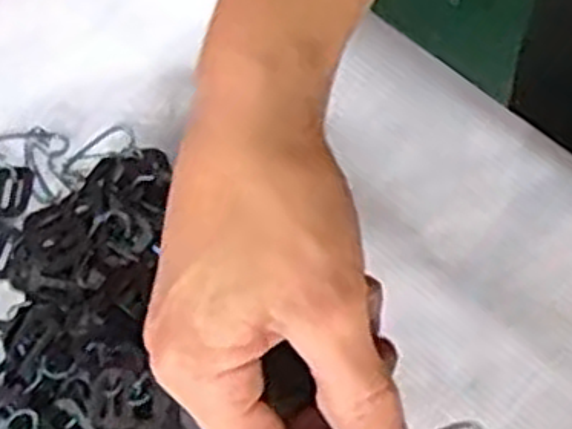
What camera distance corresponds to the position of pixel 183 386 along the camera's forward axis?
0.879 ft

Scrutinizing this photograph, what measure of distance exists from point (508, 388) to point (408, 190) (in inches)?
3.81

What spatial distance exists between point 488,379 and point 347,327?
0.646 ft

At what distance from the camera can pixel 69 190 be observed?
46.1 cm

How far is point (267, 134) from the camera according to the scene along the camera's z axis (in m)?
0.257

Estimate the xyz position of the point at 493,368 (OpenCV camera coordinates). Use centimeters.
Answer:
(8.8, 6.6, 43.7)

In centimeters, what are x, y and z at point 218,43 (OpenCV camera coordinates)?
(-1.8, -4.6, 26.9)

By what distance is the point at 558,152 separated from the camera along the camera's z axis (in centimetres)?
47.7

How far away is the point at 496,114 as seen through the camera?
0.478 meters

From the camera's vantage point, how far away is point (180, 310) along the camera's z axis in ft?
0.860

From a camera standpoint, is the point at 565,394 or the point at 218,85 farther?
the point at 565,394

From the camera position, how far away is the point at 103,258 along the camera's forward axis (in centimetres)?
44.1

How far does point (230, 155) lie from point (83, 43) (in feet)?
0.851

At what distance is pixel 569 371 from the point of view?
43.5 cm

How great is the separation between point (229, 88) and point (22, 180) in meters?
0.230

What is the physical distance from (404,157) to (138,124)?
126 millimetres

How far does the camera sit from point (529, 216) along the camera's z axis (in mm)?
461

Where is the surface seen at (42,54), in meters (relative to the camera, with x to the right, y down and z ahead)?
(-0.121, -0.079, 0.486)

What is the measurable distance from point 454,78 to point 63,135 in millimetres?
189
